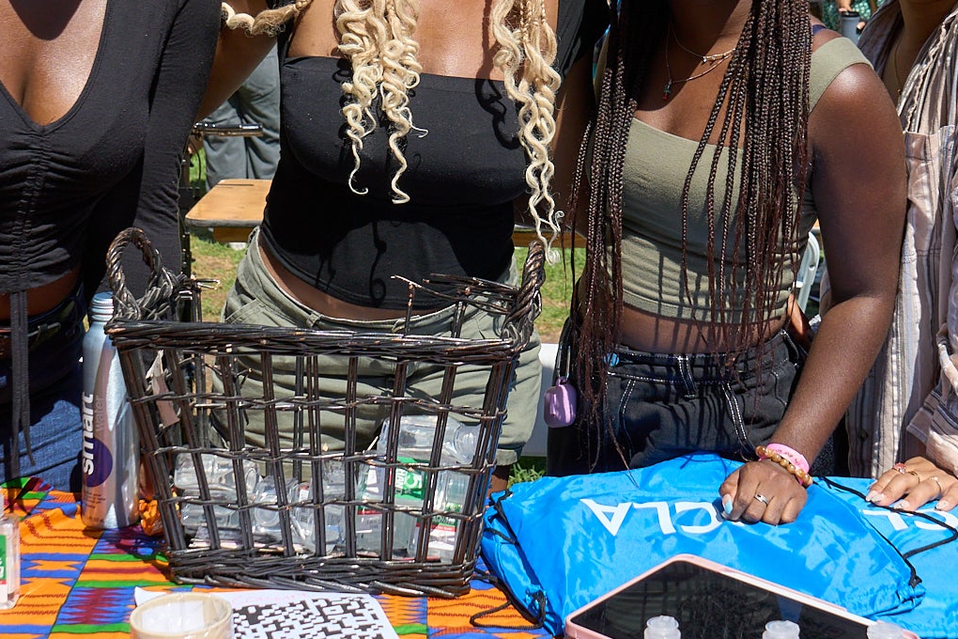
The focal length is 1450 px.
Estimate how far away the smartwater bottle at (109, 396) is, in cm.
206.1
